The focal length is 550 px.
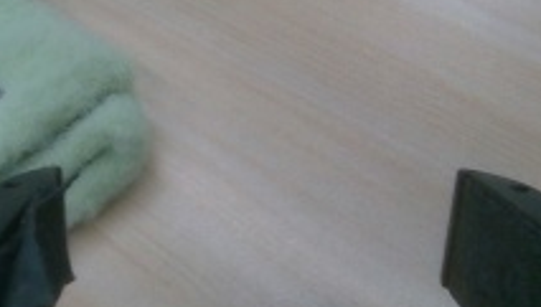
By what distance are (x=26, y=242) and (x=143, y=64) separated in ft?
0.330

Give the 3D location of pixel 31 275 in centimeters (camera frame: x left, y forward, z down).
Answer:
(3.4, 7.4, 1.7)

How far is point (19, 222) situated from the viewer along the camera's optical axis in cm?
7.4

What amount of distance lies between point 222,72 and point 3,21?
63 millimetres

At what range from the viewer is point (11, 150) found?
127mm

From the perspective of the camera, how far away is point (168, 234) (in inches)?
5.54

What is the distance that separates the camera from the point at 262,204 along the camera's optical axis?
0.480 ft

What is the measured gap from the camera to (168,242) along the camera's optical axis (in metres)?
0.140

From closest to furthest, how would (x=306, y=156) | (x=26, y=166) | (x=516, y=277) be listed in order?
(x=516, y=277), (x=26, y=166), (x=306, y=156)

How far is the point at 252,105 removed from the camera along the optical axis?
0.528 feet

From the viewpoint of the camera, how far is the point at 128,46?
169 mm

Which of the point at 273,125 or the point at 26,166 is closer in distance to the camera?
the point at 26,166

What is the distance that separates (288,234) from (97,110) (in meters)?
0.058

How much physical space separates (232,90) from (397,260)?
0.066 meters

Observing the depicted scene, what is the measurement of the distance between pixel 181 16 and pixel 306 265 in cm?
8.9

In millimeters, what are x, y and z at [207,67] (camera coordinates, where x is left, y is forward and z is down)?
(20, 167, -26)

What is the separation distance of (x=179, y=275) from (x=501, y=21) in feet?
0.412

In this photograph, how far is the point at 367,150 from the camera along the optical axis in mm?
156

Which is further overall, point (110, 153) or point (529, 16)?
point (529, 16)

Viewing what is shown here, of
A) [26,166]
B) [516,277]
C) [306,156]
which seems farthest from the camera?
[306,156]

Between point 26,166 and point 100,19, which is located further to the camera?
point 100,19

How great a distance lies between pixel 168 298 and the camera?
13.3 centimetres

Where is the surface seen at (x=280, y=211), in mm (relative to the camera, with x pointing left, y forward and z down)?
(-2, 146, 15)
